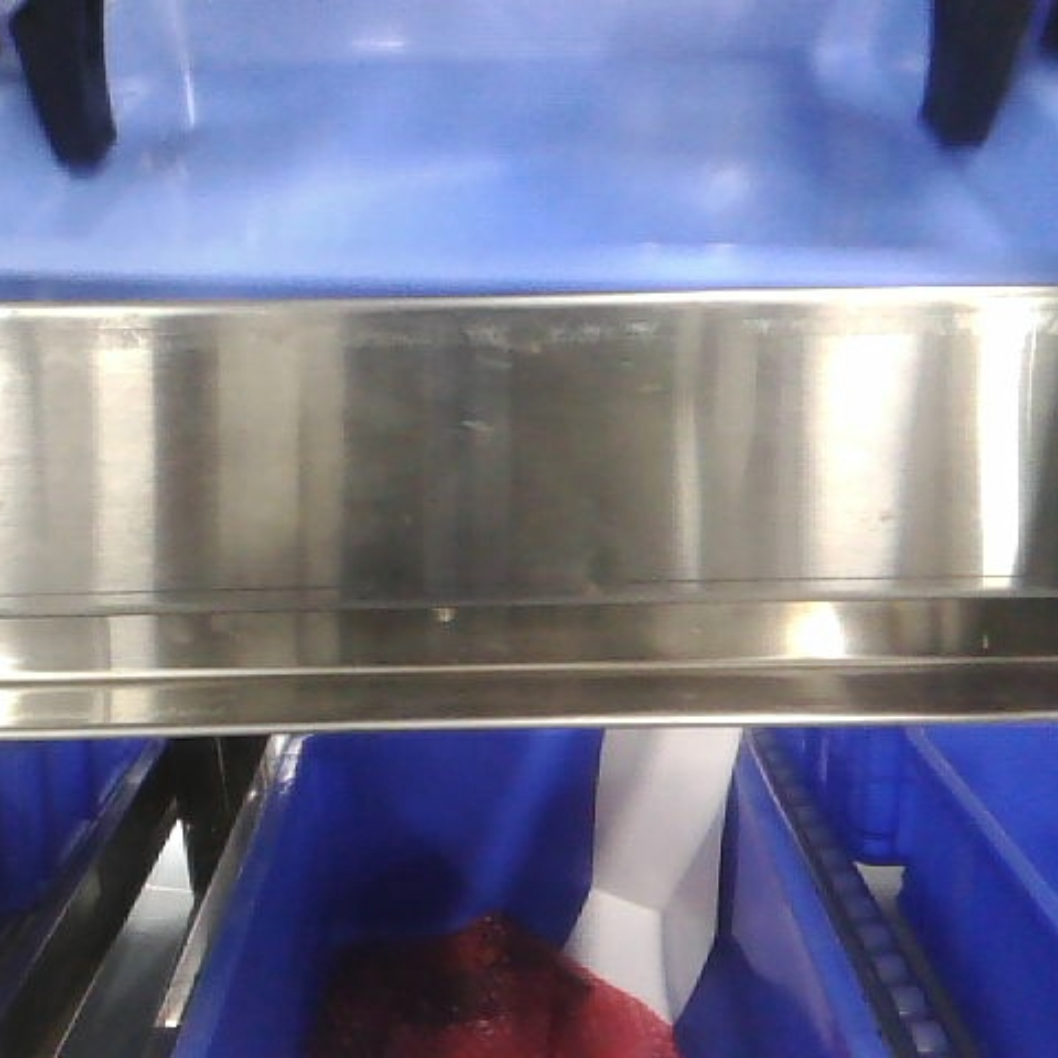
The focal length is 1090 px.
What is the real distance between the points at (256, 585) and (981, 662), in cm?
18.4
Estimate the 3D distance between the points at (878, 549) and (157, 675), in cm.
17.9
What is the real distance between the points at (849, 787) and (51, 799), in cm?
69.6
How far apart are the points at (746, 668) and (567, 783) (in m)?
0.60
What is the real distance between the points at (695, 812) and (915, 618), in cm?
56.5
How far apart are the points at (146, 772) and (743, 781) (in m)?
0.65
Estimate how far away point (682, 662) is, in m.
0.28
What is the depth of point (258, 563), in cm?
24.1
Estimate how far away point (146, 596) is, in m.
0.24
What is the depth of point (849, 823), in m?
0.99
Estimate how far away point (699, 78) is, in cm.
43.7
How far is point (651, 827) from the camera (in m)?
0.83
